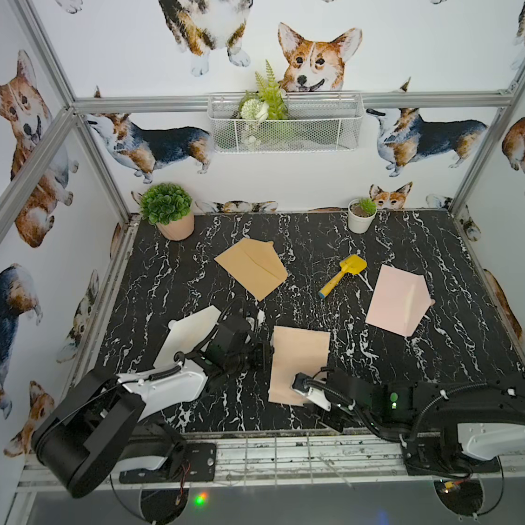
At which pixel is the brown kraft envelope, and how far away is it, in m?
(256, 264), 1.091 m
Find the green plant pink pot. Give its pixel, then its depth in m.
(168, 207), 1.038 m
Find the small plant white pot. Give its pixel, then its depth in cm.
(362, 209), 112.5 cm
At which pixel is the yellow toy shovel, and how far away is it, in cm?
(354, 264), 108.9 cm
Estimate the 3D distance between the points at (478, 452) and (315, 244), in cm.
69.5
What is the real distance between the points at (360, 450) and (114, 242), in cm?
98.6
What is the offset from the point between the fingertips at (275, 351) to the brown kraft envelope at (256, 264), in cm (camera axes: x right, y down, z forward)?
-5.8, -20.9, 20.8
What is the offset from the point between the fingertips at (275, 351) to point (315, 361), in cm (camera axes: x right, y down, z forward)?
10.5, 2.8, 0.7
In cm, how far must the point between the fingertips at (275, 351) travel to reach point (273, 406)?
12.7
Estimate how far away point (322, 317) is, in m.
0.983
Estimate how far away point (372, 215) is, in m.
1.124
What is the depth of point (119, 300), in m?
1.026
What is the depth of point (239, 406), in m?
0.830
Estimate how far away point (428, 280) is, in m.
1.062
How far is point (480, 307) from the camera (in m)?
1.002
